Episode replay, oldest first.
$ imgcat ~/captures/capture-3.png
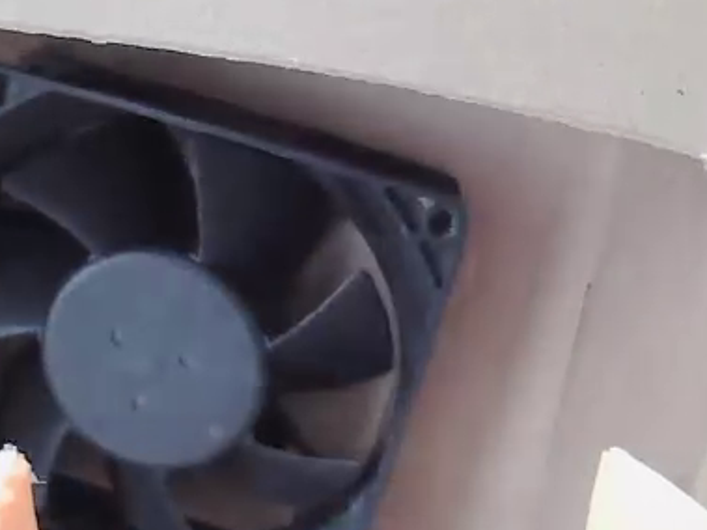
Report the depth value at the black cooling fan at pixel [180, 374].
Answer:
Maybe 18.9 centimeters.
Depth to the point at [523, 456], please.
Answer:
22.0 centimeters or so.
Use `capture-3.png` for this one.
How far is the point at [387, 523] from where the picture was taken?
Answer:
The depth is 22.6 centimeters.
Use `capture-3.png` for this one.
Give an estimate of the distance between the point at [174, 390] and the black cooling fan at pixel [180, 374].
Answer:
It comes to 0.4 centimeters.
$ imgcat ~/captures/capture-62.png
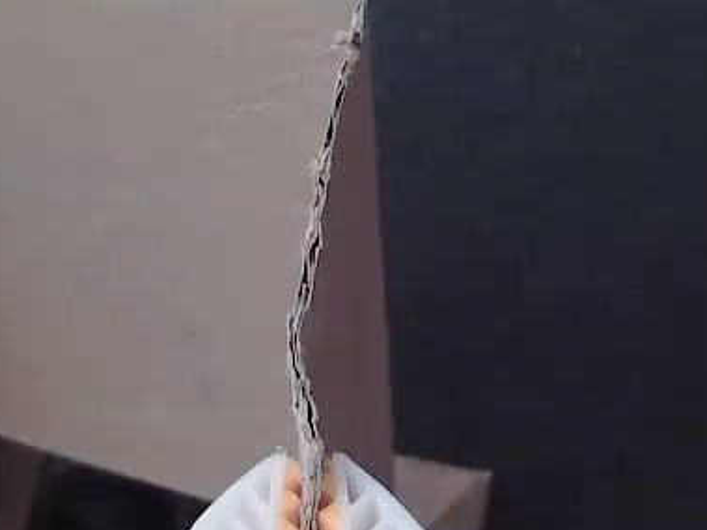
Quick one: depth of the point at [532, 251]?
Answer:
Maybe 29.1 centimeters.
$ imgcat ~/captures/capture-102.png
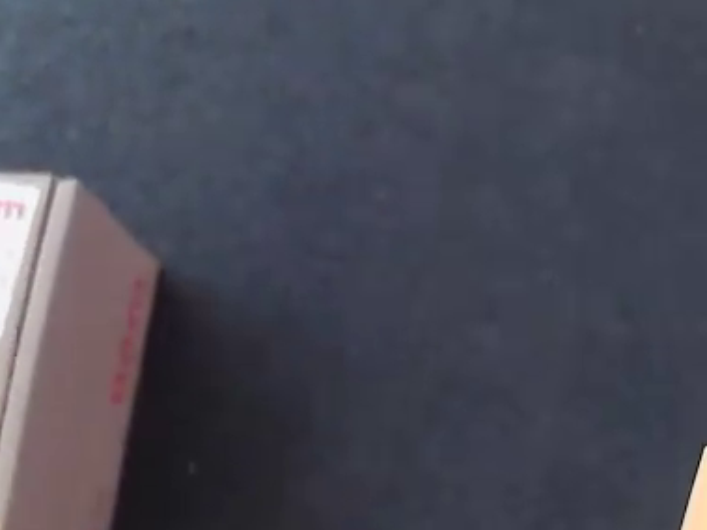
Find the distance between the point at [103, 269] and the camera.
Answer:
30.8 centimeters.
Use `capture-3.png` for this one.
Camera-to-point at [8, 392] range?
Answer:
20.3 centimeters or so.
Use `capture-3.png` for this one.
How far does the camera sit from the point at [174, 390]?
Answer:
Approximately 18.9 centimeters.
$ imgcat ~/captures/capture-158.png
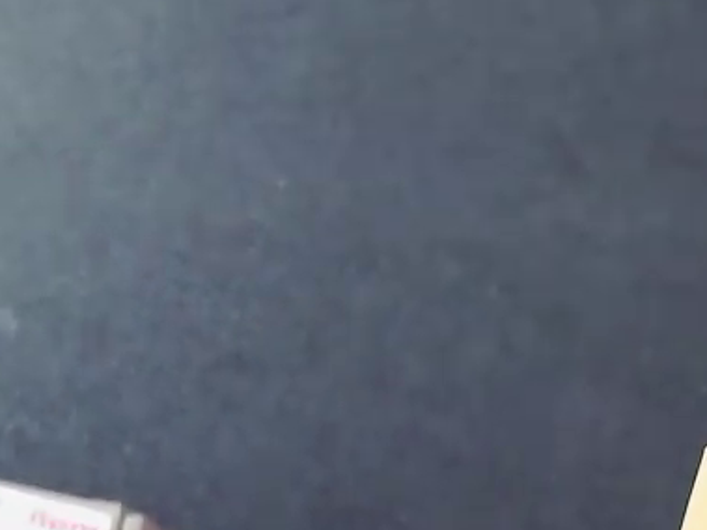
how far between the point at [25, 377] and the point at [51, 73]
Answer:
The distance is about 18.4 centimeters.
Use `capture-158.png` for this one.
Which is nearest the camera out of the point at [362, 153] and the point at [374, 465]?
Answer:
the point at [374, 465]
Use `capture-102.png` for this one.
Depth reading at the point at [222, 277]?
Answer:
Its depth is about 35.8 centimeters.
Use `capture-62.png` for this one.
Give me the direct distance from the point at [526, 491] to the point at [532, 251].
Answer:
Looks like 6.9 centimeters.
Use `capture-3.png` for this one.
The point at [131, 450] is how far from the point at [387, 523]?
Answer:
approx 6.4 centimeters
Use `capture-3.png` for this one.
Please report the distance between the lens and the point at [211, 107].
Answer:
I'd say 19.5 centimeters.
